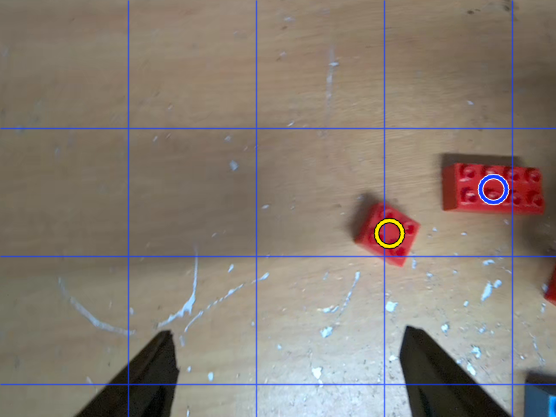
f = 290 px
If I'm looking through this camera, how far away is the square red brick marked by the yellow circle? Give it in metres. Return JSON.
{"estimate_m": 0.199}
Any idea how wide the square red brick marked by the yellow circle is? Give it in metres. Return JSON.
{"estimate_m": 0.035}
